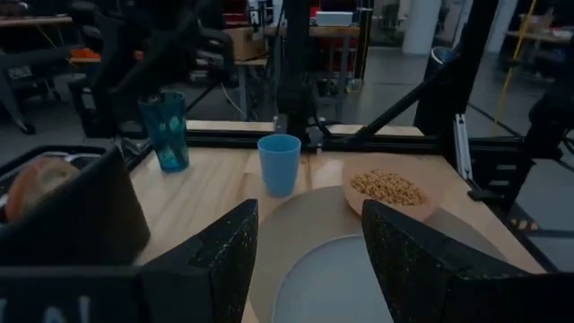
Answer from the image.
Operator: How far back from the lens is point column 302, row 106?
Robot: Point column 302, row 106 has a depth from the camera of 677 millimetres.
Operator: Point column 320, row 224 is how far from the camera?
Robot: Point column 320, row 224 lies at roughly 486 millimetres from the camera.
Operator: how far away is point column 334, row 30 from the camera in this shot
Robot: Point column 334, row 30 appears at a camera distance of 2245 millimetres.
